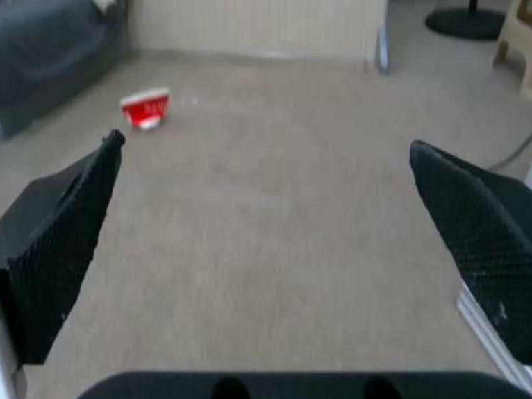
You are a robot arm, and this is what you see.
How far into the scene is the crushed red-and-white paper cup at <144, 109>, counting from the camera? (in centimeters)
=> 107.9
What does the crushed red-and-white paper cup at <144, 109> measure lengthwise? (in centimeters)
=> 13.4
